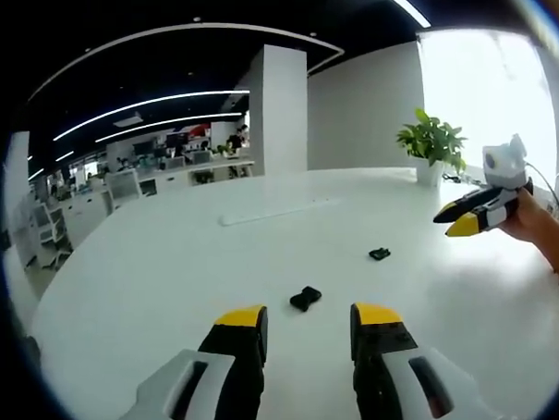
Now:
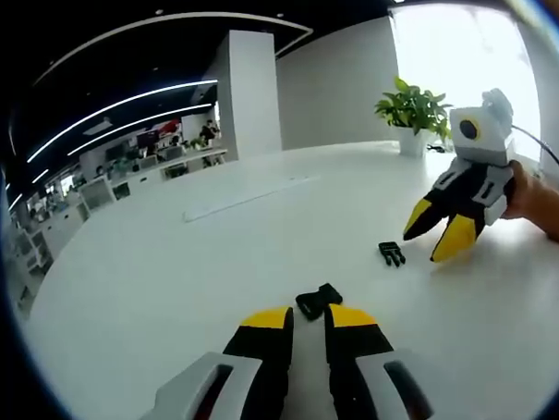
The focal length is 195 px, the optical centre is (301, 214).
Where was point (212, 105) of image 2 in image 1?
[242, 114]
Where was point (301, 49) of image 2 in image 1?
[332, 69]
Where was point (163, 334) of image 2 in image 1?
[201, 304]
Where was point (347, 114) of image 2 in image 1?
[373, 137]
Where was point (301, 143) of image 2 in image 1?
[326, 162]
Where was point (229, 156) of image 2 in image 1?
[256, 169]
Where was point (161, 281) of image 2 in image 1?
[200, 269]
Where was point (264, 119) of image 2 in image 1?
[292, 135]
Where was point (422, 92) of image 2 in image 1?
[441, 125]
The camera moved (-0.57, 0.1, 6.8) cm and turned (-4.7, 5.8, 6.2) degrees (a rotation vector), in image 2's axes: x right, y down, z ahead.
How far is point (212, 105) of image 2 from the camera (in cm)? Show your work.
Match in image 1: (242, 114)
Lens distortion: too large to triangulate
Depth by eye ≈ 446.5 cm
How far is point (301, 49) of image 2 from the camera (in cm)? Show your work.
Match in image 1: (332, 69)
Lens distortion: too large to triangulate
Depth by eye ≈ 218.1 cm
